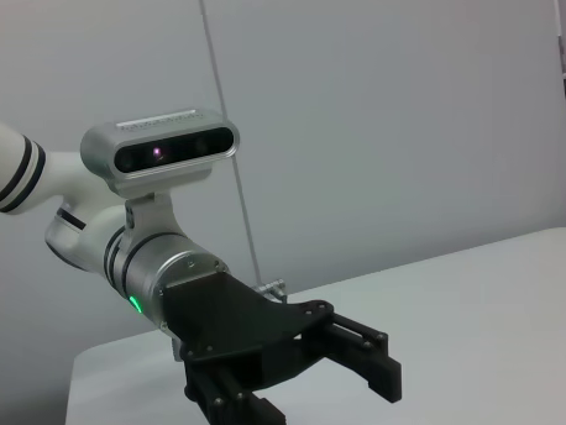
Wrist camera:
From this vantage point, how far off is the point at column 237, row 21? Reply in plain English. The point at column 237, row 21 appears at a camera distance of 34.0 in.
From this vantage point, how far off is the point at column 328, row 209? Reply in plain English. The point at column 328, row 209 appears at a camera distance of 36.3 in.
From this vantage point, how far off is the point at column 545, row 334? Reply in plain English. The point at column 545, row 334 appears at a camera distance of 26.4 in.
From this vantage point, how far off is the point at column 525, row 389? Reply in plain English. The point at column 525, row 389 appears at a camera distance of 22.7 in.
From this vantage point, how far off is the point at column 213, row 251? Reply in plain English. The point at column 213, row 251 appears at a camera distance of 35.8 in.
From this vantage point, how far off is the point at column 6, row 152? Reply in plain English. The point at column 6, row 152 appears at a camera distance of 22.3 in.
